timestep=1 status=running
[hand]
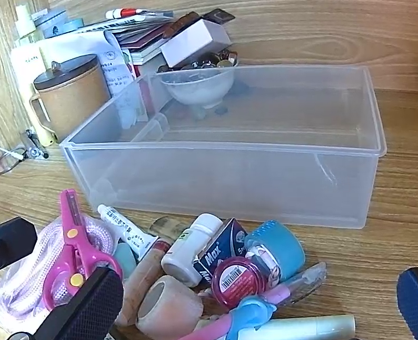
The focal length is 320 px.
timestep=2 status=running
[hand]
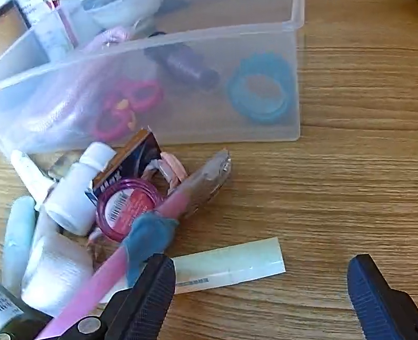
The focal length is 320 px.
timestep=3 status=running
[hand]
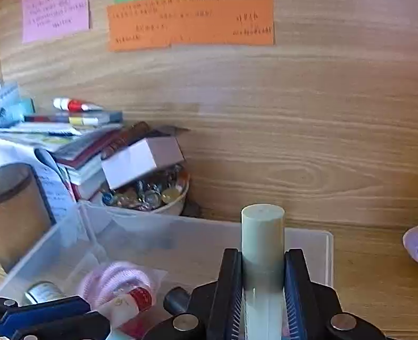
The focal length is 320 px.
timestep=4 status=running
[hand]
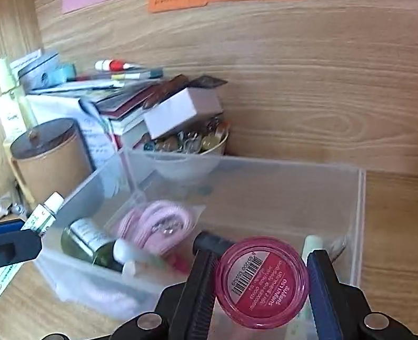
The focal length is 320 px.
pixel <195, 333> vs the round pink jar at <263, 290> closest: pixel <195, 333>
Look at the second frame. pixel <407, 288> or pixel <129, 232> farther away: pixel <129, 232>
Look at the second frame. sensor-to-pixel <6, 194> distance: 234 millimeters
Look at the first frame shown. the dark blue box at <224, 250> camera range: 210 millimeters
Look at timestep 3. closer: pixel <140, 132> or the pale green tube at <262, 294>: the pale green tube at <262, 294>
